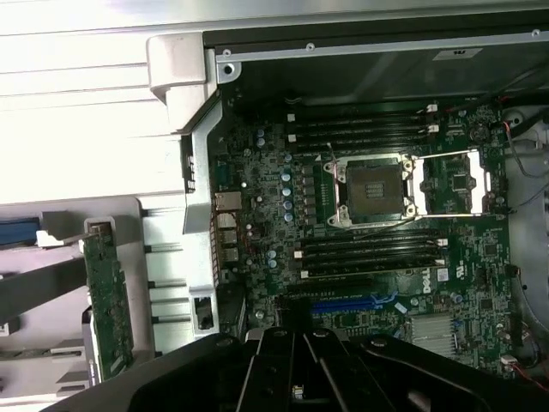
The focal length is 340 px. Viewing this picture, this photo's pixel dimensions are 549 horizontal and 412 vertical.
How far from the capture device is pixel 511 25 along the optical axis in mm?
201

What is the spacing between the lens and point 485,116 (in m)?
0.351

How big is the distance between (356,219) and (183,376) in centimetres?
28.7

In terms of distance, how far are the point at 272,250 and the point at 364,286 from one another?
0.104 metres

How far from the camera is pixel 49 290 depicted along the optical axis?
11.59 inches

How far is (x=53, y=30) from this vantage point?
0.359 meters

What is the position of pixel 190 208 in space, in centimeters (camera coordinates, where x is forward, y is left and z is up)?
(21.4, 5.2, 0.1)

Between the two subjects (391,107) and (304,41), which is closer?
(304,41)

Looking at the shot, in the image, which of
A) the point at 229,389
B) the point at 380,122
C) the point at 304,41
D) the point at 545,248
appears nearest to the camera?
the point at 229,389

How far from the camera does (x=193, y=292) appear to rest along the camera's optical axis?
20.2cm

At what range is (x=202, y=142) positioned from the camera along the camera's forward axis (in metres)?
0.215

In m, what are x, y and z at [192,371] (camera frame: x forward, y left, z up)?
(0.088, 0.021, -0.042)

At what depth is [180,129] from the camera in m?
0.203

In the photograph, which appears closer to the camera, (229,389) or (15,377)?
(229,389)

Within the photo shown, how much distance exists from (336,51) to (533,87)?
0.265m

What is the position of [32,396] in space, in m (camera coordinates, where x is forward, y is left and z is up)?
(0.366, 0.265, -0.204)

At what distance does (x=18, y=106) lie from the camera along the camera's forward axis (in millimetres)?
362

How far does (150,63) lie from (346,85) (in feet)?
0.548

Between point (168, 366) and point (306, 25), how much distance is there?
19.2cm

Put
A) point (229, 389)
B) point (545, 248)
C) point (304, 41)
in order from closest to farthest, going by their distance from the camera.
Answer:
point (229, 389) < point (304, 41) < point (545, 248)

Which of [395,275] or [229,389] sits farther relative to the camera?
[395,275]

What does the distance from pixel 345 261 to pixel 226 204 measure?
0.135m

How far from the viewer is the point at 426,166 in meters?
0.346
